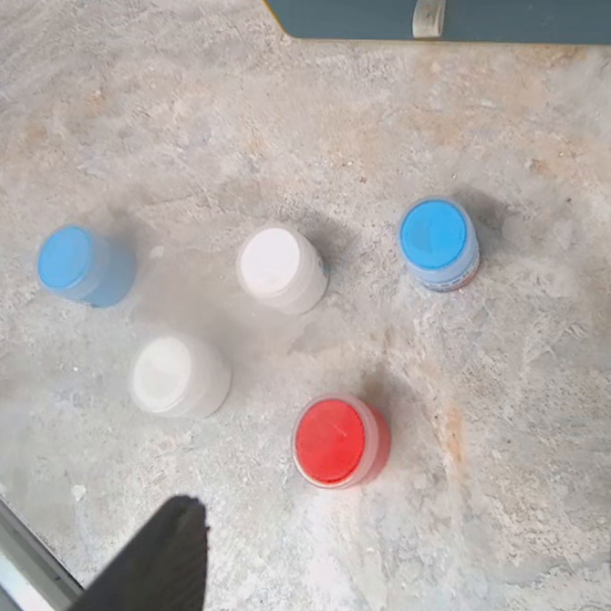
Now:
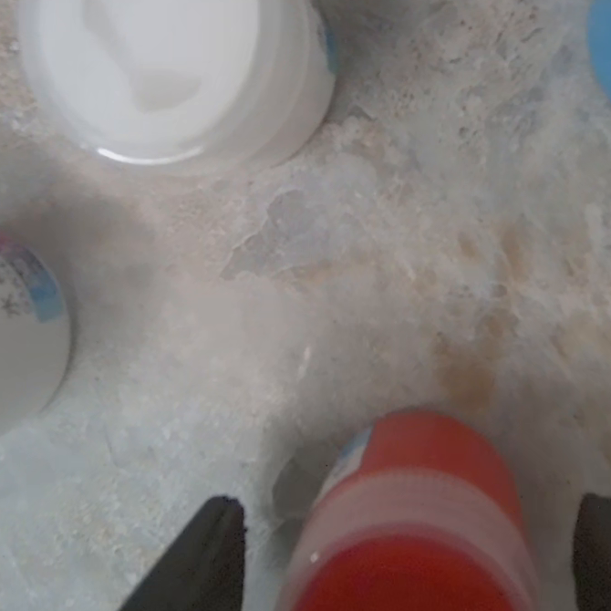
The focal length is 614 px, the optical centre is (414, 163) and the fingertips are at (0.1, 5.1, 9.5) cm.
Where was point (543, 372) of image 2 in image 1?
[400, 382]
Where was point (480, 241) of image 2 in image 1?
[377, 334]
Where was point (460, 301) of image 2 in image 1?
[370, 357]
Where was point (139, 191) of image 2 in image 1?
[259, 326]
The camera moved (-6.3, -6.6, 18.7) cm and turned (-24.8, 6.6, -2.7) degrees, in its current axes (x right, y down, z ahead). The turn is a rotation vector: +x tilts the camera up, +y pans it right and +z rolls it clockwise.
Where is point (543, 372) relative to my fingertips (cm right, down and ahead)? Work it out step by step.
Same point in image 1: (400, 382)
Lens distortion: small
Without the rotation = (400, 382) rotated by (24.8, -6.6, 2.7) degrees = (327, 105)
Shift in y = 105 - 372 = -267 px
Pixels from centre = 105 - 163 = -58 px
Depth = (focal length * move down - pixels from centre * move ahead) / shift = (614 * (-6.6) - (-58) * 18.7) / (-267) = (-4052.4 - (-1084.6)) / (-267) = -2967.8 / (-267) = 11.1 cm
Right of the camera ≈ 2.4 cm
Down from the camera ≈ 3.5 cm
From the fingertips = (right, down, depth) - fingertips = (2.4, 3.5, 11.1) - (0.1, 5.1, 9.5) = (2.3, -1.6, 1.6) cm
Would closing now pinch that exact spot? no
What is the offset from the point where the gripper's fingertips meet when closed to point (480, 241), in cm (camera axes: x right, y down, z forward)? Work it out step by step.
Same point in image 1: (377, 334)
Lens distortion: small, but non-square pixels can throw off triangulation
Depth by eye ≈ 10.4 cm
Right of the camera = (x - centre x) * depth / focal length = (480 - 414) * 10.4 / 614 = 1.1 cm
Down from the camera = (y - centre y) * depth / focal length = (241 - 163) * 10.4 / 614 = 1.3 cm
From the fingertips = (right, down, depth) - fingertips = (1.1, 1.3, 10.4) - (0.1, 5.1, 9.5) = (1.0, -3.8, 0.9) cm
Would closing now pinch that exact spot? no
